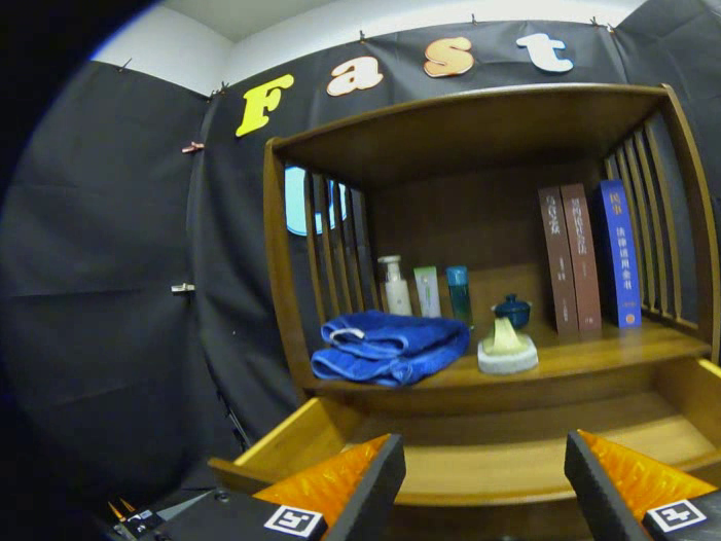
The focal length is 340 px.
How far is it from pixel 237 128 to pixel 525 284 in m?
1.446

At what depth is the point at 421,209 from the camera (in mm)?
724

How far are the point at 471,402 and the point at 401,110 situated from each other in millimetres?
469

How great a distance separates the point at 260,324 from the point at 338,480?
49.94 inches

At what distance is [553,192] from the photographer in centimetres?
45.9

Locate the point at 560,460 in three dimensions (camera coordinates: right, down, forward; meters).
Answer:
(0.210, 0.255, 0.279)

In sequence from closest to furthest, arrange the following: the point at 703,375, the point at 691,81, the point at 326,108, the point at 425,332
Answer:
the point at 703,375, the point at 425,332, the point at 691,81, the point at 326,108

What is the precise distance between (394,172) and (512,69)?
888 millimetres

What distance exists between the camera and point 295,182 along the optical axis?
122.5 cm

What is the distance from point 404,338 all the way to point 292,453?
0.212 meters

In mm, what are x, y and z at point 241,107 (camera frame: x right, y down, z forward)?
(-667, -880, 1377)

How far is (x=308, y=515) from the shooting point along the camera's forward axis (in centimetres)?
6.6

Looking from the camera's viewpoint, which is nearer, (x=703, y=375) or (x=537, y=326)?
(x=703, y=375)

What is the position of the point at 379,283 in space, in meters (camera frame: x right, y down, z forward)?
(0.040, 0.032, 0.734)

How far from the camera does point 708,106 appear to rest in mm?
472

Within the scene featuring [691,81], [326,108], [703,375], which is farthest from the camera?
[326,108]

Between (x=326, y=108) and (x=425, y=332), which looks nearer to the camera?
(x=425, y=332)

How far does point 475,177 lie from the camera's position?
669 millimetres

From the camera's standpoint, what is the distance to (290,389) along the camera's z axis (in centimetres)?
130.0

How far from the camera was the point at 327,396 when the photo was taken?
1.439 feet

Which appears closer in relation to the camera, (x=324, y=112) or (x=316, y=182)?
(x=316, y=182)

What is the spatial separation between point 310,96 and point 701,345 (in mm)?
1545

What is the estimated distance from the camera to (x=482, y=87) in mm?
1025
